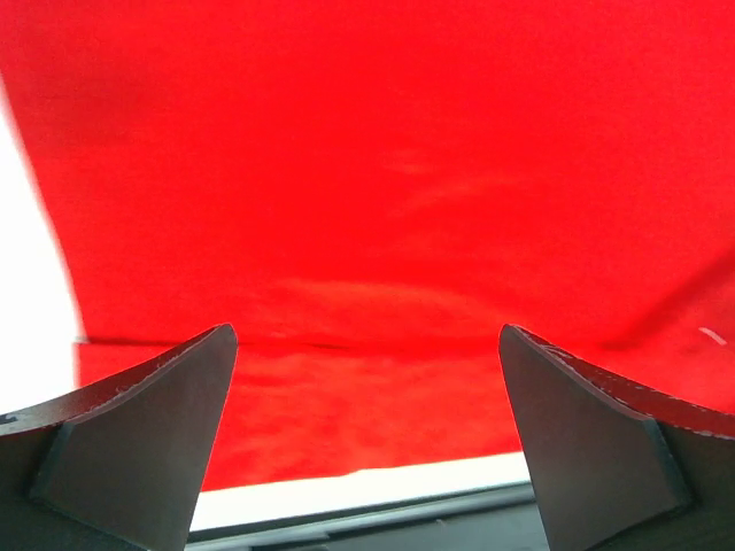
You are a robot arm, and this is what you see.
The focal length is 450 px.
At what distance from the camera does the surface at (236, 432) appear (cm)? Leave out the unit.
30.8
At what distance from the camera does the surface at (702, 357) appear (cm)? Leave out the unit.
38.9
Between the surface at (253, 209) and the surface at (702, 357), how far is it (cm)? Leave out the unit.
39.6
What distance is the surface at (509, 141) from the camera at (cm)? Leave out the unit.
26.5
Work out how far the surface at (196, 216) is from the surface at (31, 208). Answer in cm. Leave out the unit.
8.0
